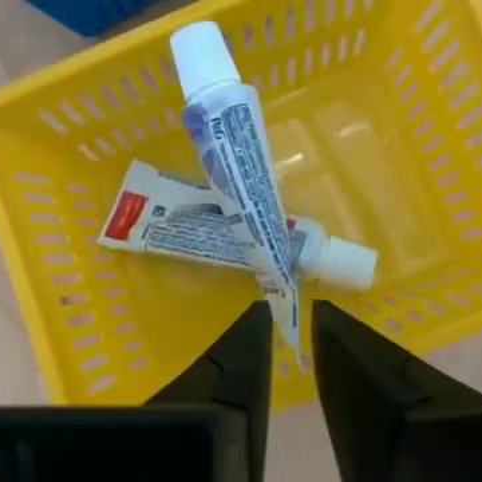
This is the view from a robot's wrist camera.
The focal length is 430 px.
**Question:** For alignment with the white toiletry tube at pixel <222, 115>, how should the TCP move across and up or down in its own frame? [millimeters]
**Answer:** left 17 mm and up 47 mm

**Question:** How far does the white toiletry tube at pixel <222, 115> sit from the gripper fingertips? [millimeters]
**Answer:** 55 mm

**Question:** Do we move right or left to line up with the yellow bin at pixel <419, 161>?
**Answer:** right

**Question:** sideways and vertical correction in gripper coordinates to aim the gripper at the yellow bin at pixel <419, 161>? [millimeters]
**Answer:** right 55 mm and up 27 mm

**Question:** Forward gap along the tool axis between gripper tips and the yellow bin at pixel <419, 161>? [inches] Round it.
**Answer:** 3 in

